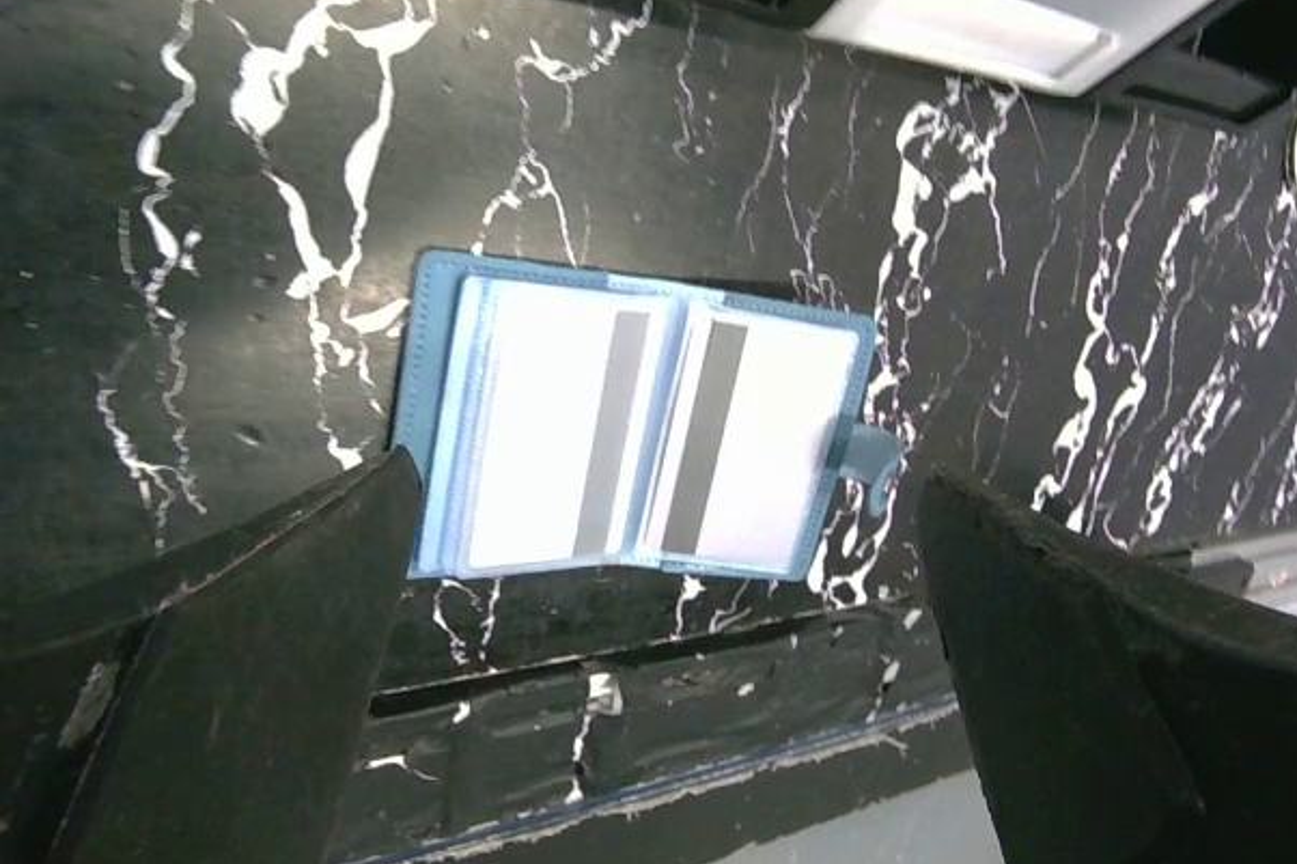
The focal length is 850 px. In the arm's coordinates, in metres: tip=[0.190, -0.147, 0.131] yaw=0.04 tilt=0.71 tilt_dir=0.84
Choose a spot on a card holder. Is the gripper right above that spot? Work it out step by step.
Card holder: pixel (595, 419)
Going straight down, the gripper lands at: (467, 301)
Offset right in the picture ≈ 0.035 m
Offset up in the picture ≈ -0.043 m
Picture right, in the arm's axes = (cos(yaw), sin(yaw)) = (cos(0.04), sin(0.04)) = (0.999, 0.040)
Picture up, in the arm's axes = (-sin(yaw), cos(yaw)) = (-0.040, 0.999)
Move = offset right · picture right + offset up · picture up = 0.035 · (0.999, 0.040) + (-0.043) · (-0.040, 0.999) = (0.037, -0.042) m
Goal = tip + move = (0.190, -0.147) + (0.037, -0.042) = (0.227, -0.189) m
Length of the move = √(0.037² + (-0.042)²) = 0.056 m
Lined up (within 0.02 m)? 0.056 ≥ 0.02, so no
